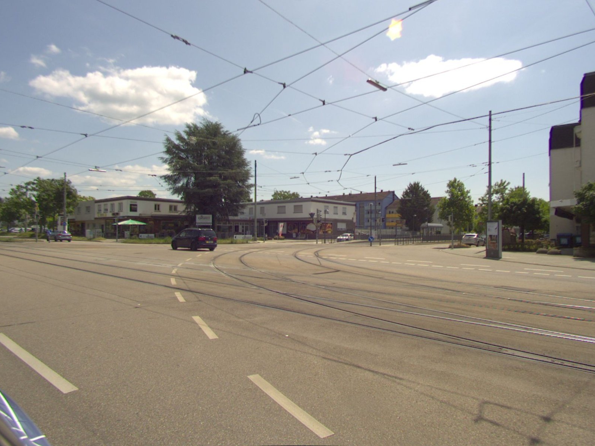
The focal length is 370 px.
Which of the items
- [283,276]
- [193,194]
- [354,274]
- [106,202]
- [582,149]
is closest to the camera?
[283,276]

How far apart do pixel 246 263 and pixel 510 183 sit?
4838 centimetres

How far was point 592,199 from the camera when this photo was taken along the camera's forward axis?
69.0 ft

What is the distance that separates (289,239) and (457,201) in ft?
101

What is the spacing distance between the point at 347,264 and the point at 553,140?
3378 centimetres

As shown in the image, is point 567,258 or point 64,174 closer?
point 567,258

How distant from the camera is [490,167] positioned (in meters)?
32.8

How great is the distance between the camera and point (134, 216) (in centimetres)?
6325

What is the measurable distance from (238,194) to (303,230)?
16.4 meters

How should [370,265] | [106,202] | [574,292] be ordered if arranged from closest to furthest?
[574,292] < [370,265] < [106,202]

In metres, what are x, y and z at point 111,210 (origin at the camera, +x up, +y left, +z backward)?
(2.23, 33.53, -66.96)

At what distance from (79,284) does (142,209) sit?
58.2 metres

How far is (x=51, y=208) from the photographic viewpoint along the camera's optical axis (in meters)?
74.7

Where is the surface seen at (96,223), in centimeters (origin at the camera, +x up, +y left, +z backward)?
(-20, 4076, -7562)

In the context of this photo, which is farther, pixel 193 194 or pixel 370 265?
pixel 193 194

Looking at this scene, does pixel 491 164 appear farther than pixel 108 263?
Yes

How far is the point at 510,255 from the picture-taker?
79.1 ft

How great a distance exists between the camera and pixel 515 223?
29.8 m

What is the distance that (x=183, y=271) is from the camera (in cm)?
1358

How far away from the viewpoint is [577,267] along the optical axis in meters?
17.3

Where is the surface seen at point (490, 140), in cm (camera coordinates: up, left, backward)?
(713, -1718, -3283)

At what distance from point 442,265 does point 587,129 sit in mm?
17845

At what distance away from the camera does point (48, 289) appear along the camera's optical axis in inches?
360
